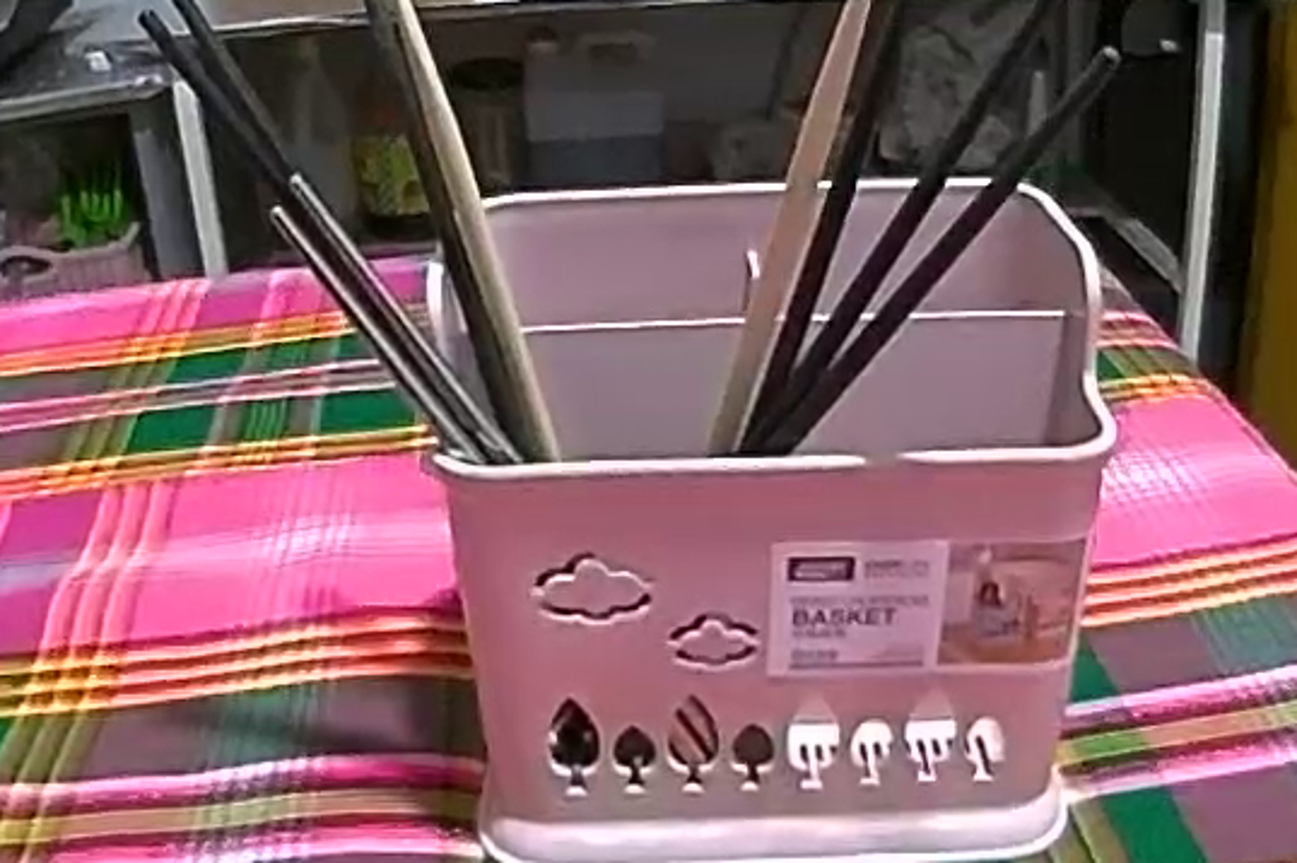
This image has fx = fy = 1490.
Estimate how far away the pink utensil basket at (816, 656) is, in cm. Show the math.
True span ≈ 14.0 cm
Edges: (451, 535), (1094, 518)
Span in the image = sqrt((1094 - 451)^2 + (535 - 518)^2) = 643 px
Depth = focal length * true span / span in the image = 1490 * 14.0 / 643 = 32.4 cm
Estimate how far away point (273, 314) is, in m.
0.702
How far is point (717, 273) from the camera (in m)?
0.376
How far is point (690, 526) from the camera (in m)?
0.311
